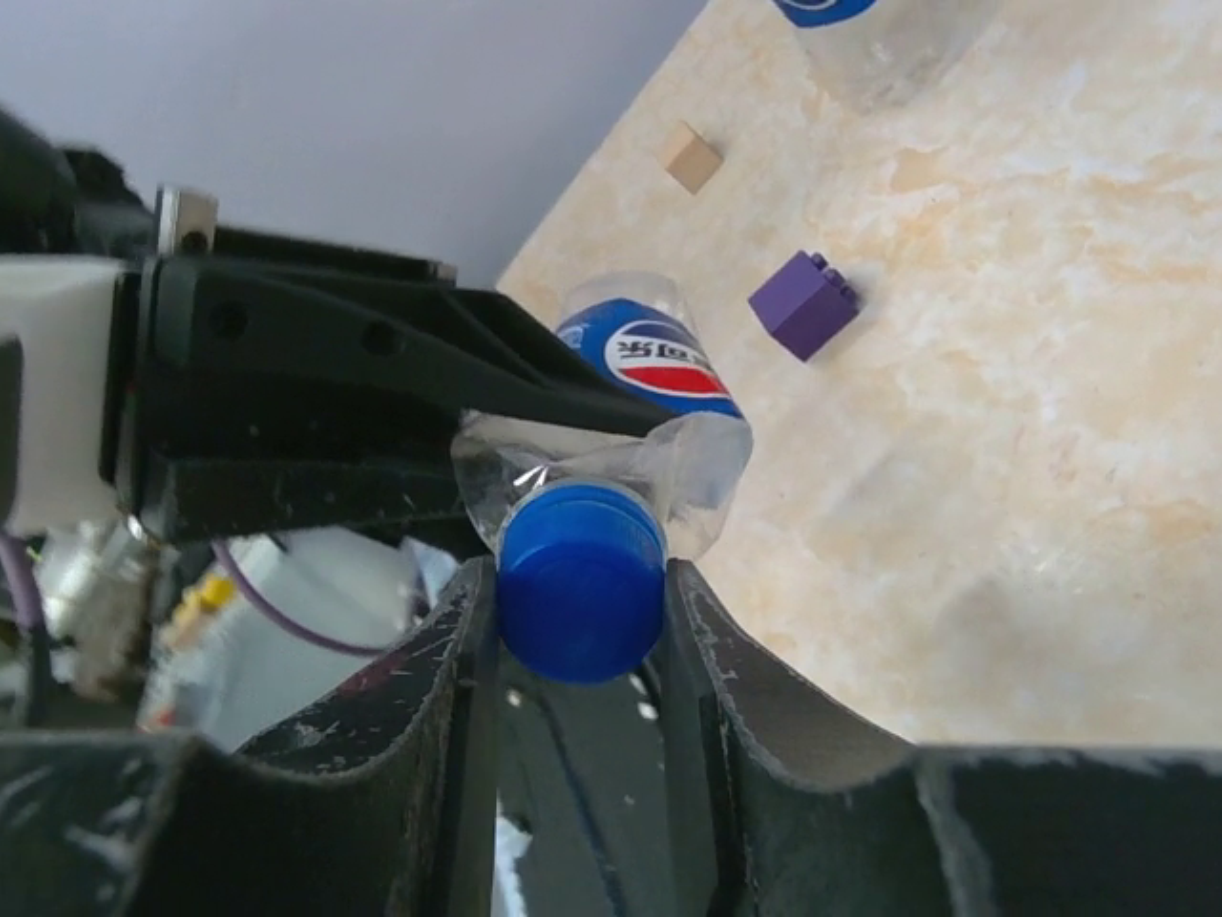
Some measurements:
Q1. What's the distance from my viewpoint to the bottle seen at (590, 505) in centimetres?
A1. 14.4 centimetres

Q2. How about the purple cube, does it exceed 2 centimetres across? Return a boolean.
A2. true

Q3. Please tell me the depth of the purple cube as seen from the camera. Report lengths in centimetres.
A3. 40.6 centimetres

